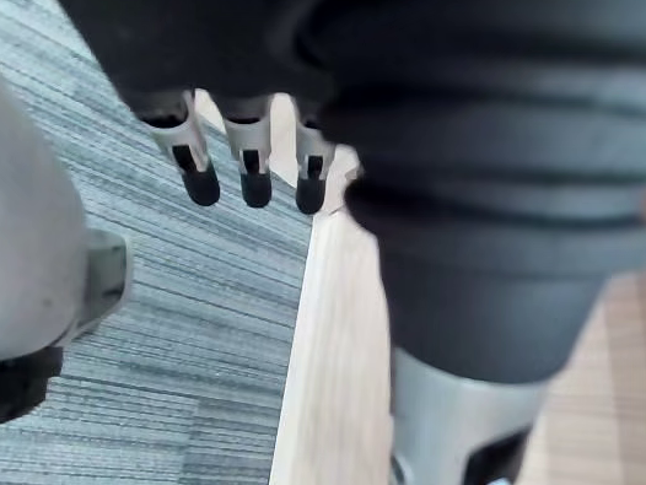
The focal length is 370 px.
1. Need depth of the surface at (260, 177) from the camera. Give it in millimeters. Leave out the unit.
166
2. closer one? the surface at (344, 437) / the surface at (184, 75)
surface at (184, 75)
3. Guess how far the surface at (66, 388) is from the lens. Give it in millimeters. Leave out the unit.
355
